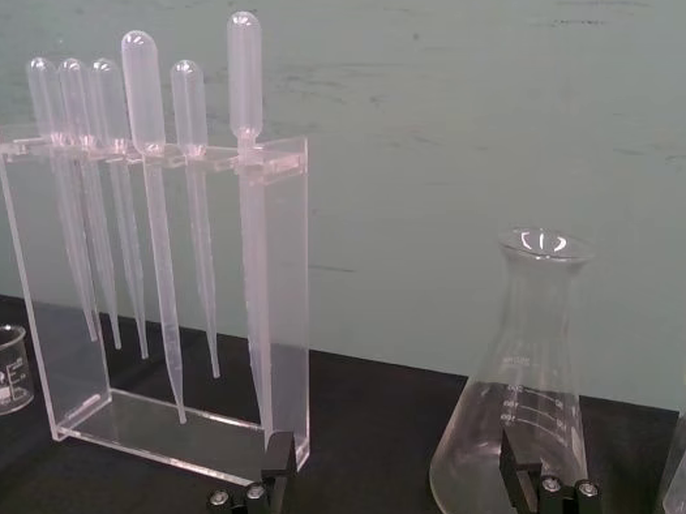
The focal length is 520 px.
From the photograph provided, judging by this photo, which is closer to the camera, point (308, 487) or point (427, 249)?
point (308, 487)

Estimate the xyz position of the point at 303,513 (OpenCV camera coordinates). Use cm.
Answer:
(-2.1, 13.6, 27.0)

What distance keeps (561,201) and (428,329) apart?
234 mm

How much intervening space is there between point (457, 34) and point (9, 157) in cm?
45.8

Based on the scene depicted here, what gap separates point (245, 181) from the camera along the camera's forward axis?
0.242m

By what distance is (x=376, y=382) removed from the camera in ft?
1.263

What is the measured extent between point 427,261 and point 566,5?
1.049 ft

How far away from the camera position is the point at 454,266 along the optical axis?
0.641 meters

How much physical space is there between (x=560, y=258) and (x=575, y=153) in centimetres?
39.8

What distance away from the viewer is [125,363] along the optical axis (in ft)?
1.337

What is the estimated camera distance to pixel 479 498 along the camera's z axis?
246 mm

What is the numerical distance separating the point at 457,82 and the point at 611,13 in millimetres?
166

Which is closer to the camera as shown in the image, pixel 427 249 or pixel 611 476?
pixel 611 476

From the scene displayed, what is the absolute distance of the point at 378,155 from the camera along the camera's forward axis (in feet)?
2.075

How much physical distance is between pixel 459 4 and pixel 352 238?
30.0cm

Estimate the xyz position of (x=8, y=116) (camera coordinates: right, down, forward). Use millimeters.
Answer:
(-509, -214, 806)

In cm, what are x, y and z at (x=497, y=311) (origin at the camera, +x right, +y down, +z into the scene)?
(19.4, 6.8, 63.4)

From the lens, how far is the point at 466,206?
2.014 feet

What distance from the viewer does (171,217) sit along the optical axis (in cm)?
76.7

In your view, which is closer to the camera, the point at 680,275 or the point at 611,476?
the point at 611,476

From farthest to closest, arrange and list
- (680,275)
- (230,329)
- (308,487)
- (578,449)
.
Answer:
(230,329), (680,275), (308,487), (578,449)

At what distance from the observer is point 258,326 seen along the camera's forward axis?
26.6cm

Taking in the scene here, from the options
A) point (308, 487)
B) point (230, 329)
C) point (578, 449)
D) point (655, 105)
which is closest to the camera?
point (578, 449)
